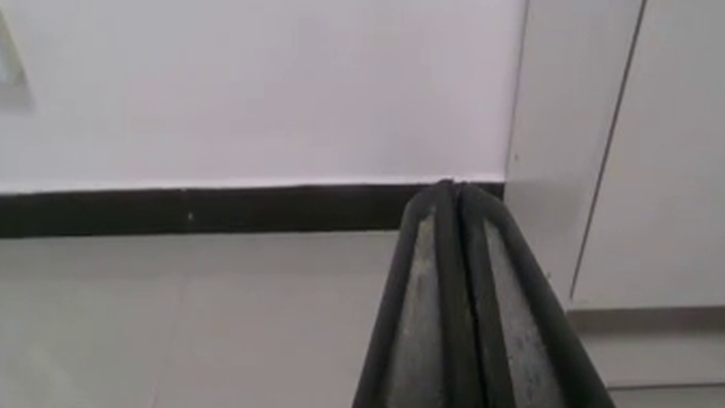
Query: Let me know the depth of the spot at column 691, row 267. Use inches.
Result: Approximately 25.6in.
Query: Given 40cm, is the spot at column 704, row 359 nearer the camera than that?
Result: No
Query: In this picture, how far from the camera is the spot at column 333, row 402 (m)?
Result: Approximately 0.773m.
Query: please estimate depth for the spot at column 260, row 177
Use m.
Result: It's roughly 0.905m from the lens.
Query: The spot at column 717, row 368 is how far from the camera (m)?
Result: It's 0.781m away.
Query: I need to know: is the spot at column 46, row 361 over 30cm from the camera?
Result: Yes
